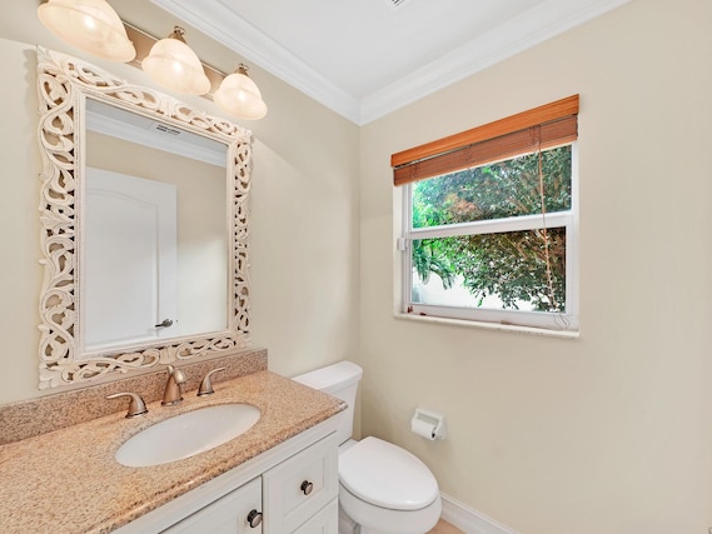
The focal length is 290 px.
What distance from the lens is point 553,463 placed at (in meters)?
1.16

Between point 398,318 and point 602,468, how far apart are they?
103 cm

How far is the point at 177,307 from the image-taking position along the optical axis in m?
1.16

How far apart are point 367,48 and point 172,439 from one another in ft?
5.82

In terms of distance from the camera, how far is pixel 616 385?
102 cm

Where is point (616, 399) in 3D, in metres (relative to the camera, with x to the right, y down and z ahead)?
(0.96, 0.49, 1.02)

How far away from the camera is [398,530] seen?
1.09 meters

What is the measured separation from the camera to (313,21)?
49.5 inches

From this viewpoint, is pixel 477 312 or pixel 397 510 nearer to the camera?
pixel 397 510

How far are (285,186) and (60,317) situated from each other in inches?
36.9

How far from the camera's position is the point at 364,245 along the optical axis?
6.08 ft

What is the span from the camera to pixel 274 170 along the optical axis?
1.43m

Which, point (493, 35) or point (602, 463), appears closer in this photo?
point (602, 463)

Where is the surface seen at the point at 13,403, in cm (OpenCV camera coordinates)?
(-94, 38, 87)

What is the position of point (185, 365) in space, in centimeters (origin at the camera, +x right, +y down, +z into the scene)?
(-64, 38, 117)

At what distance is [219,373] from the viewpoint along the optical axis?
1.24 meters

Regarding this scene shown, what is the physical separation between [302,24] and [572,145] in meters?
1.26

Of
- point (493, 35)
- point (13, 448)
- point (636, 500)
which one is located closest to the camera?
point (13, 448)

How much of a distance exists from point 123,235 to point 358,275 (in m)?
1.16

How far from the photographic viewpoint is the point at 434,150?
149 cm

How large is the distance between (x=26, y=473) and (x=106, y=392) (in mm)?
305

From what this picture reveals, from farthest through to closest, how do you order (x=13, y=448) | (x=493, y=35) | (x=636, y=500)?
(x=493, y=35) > (x=636, y=500) > (x=13, y=448)

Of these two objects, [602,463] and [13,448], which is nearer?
[13,448]
